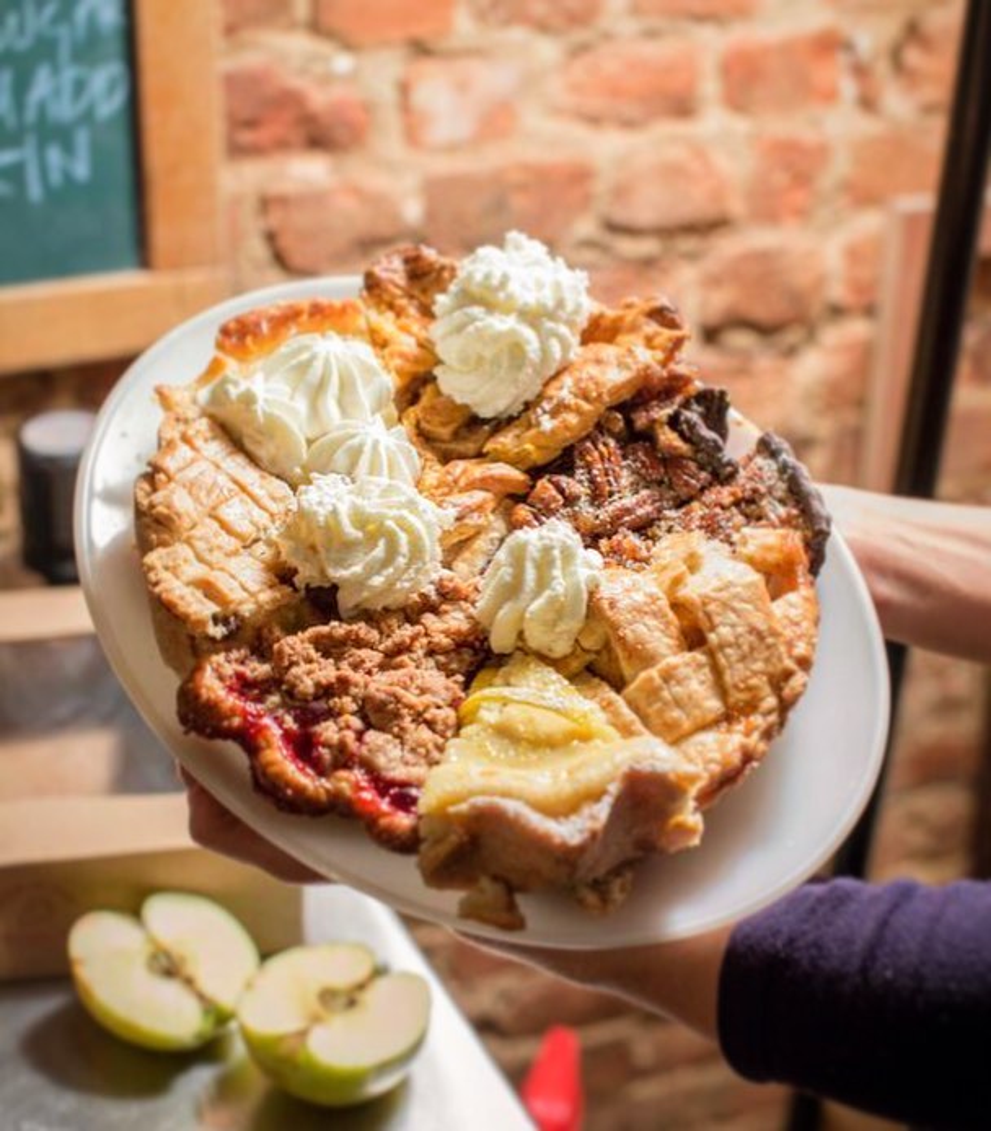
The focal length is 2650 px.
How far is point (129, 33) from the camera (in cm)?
118.5
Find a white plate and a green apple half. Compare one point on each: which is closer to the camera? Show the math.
White plate: pixel (336, 846), depth ≈ 82.8 cm
Green apple half: pixel (162, 970), depth ≈ 105.2 cm
Comparison: 82.8 < 105.2
Answer: white plate
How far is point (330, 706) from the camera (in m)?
0.841
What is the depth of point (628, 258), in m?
1.353
